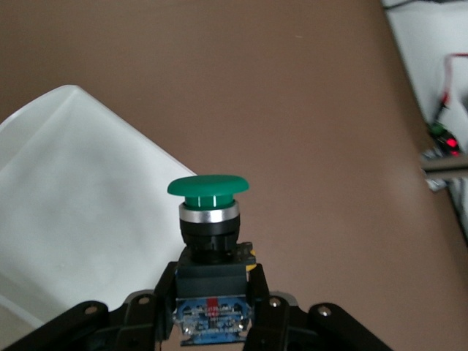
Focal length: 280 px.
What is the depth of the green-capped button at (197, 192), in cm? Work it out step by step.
Real size: about 3.4 cm
Endpoints: (168, 192), (238, 192)
Apparent size = 238 - 168 = 70 px
Distance from the camera = focal length * real size / apparent size = 280 * 3.4 / 70 = 13.6 cm
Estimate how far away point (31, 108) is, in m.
0.322
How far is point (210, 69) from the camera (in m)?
0.476
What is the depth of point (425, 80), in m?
0.555
